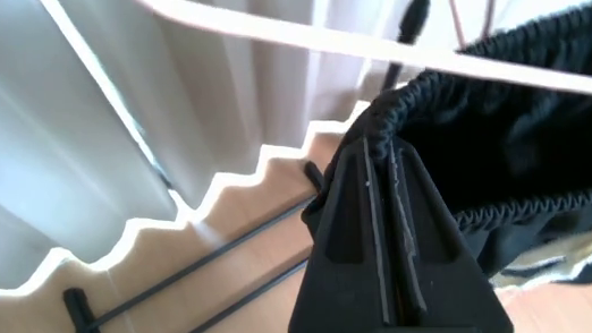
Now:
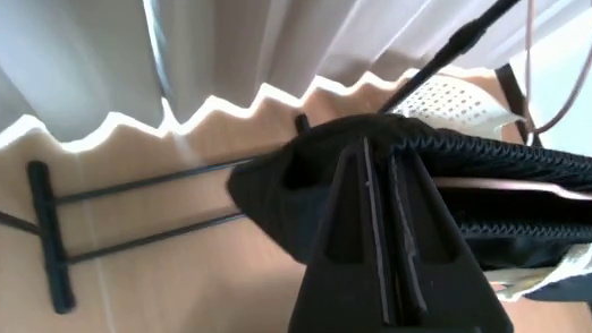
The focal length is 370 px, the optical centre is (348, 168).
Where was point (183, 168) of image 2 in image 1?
[209, 251]
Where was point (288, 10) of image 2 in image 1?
[255, 67]
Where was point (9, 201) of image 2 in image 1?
out of view
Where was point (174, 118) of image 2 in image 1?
[187, 206]
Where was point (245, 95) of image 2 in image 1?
[247, 162]
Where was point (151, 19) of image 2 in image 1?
[126, 117]
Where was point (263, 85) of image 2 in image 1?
[263, 147]
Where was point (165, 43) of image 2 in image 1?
[145, 135]
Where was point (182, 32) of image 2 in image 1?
[160, 119]
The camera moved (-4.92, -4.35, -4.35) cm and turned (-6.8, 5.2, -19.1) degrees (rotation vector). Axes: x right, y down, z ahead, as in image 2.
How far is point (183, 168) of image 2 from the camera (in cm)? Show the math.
Match in image 1: (209, 251)
Lens distortion: small
With the camera's turn undone = (209, 251) rotated by (6.8, -5.2, 19.1) degrees = (159, 152)
Shift in x = 159 - 183 = -24 px
Pixels from centre = 159 - 348 = -189 px
Depth = (focal length × move right - pixels from centre × move ahead) / shift = (370 × (-4.92) - (-189) × (-4.35)) / (-24) = (-1820.4 - 822.15) / (-24) = -2642.55 / (-24) = 110.1 cm
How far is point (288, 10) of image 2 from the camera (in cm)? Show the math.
Match in image 1: (255, 67)
Lens distortion: small
With the camera's turn undone = (255, 67) rotated by (6.8, -5.2, 19.1) degrees = (263, -17)
Shift in y = -17 - 10 = -27 px
Pixels from centre = -17 - 168 = -185 px
Depth = (focal length × move down - pixels from centre × move ahead) / shift = (370 × (-4.35) - (-185) × (-4.35)) / (-27) = (-1609.5 - 804.75) / (-27) = -2414.25 / (-27) = 89.4 cm
